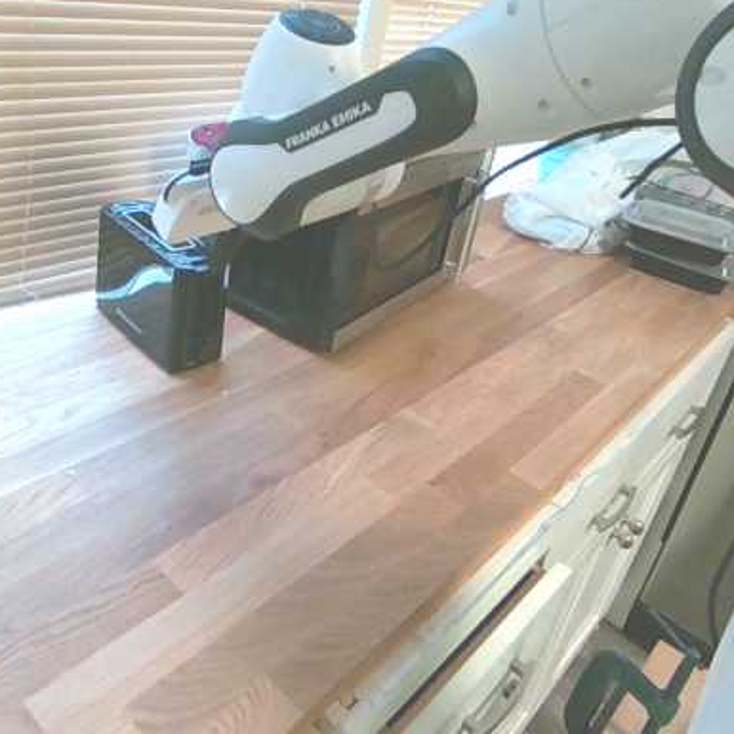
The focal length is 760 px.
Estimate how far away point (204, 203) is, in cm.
74.3
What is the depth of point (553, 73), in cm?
44.7
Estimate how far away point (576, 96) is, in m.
0.45
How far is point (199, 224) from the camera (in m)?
0.77
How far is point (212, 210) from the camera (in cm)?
76.8
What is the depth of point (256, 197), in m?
0.59
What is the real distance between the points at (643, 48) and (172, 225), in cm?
46.8
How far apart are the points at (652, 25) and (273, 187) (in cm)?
28.0
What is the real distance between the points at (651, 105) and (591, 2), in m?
0.07
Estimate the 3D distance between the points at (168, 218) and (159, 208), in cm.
1.8
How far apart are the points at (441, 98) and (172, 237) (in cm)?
36.9
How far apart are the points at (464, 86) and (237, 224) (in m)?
0.23
